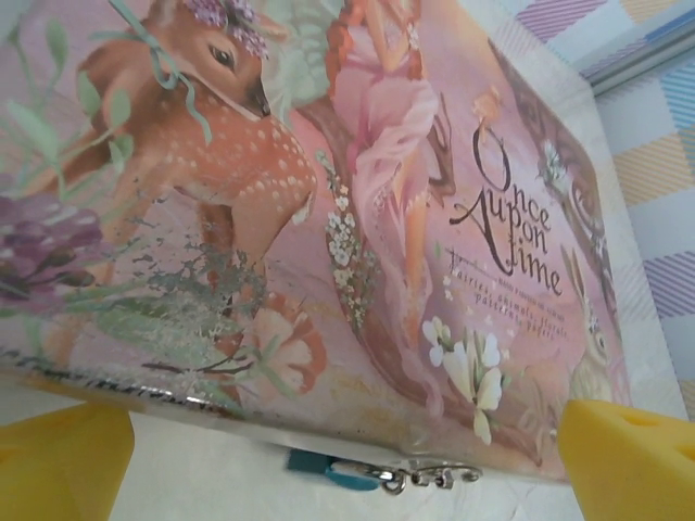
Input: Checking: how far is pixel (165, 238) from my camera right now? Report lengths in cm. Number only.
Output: 7.3
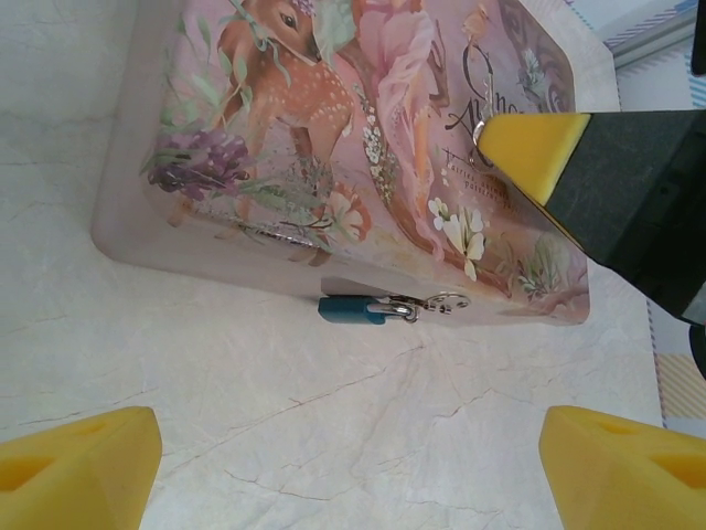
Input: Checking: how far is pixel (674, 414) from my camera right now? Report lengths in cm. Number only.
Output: 60.9
